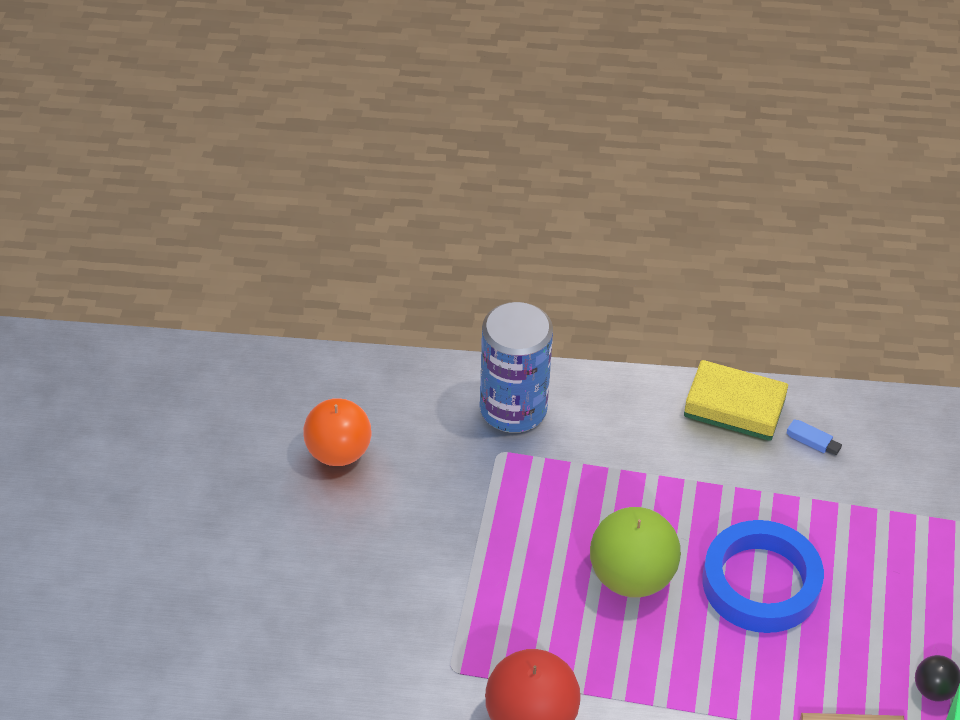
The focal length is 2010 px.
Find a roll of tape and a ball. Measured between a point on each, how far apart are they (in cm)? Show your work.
Roll of tape: at (754, 610), depth ≈ 177.6 cm
Ball: at (937, 678), depth ≈ 172.0 cm
Offset across the image ≈ 15.8 cm
Depth offset = 177.6 - 172.0 = 5.6 cm
Straight-line distance = √(offset across the image² + depth offset²) = √(15.8² + 5.6²) = 16.8 cm
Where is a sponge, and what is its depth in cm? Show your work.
Position in the image: (735, 400)
Edges: (691, 387), (780, 412)
Size in pixels = √((780 - 691)² + (412 - 387)²) = 92 px
Physical size ≈ 8.8 cm
Distance = focal length · physical size / size in pixels = 2010 · 8.8 / 92 = 192.3 cm
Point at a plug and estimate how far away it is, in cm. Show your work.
Position in the image: (813, 437)
Edges: (790, 426), (839, 450)
Size in pixels = √((839 - 790)² + (450 - 426)²) = 55 px
Physical size ≈ 5.2 cm
Distance = focal length · physical size / size in pixels = 2010 · 5.2 / 55 = 190.0 cm
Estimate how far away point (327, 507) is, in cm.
187.2
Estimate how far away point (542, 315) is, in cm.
187.0
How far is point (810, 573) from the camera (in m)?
1.803
